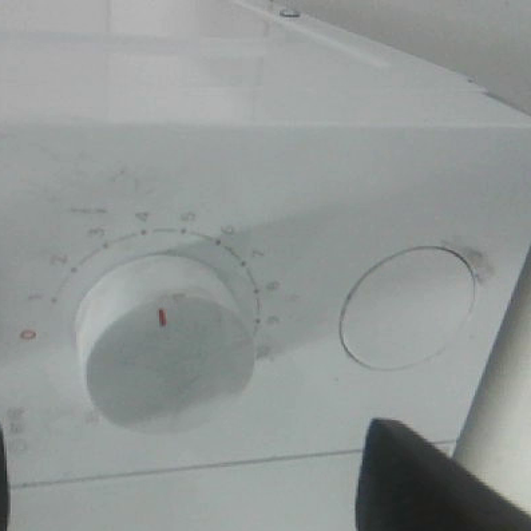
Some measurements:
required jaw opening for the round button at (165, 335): 35 millimetres
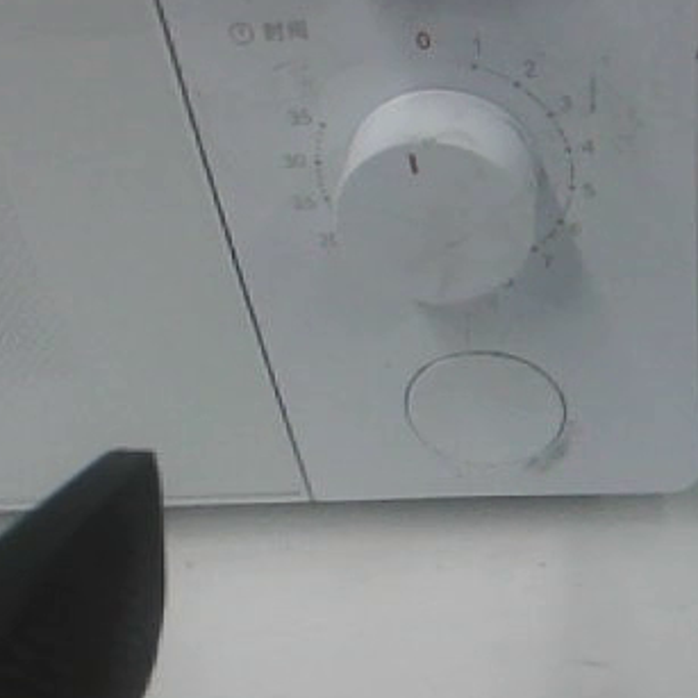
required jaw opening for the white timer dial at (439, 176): 35 millimetres
